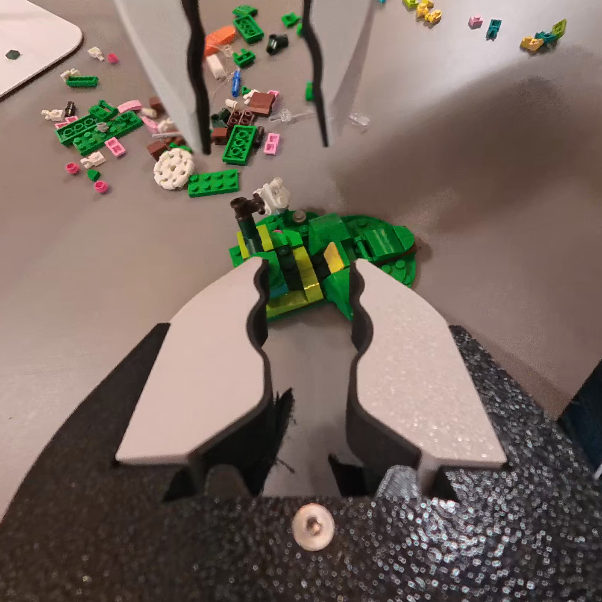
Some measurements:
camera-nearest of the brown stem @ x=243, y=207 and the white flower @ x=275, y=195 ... the brown stem
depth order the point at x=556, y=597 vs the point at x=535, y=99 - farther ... the point at x=535, y=99
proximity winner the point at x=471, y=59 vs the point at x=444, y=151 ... the point at x=444, y=151
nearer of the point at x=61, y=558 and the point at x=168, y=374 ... the point at x=61, y=558
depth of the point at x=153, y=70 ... 12.5 centimeters
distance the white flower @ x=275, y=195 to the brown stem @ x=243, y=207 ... 4.0 centimeters
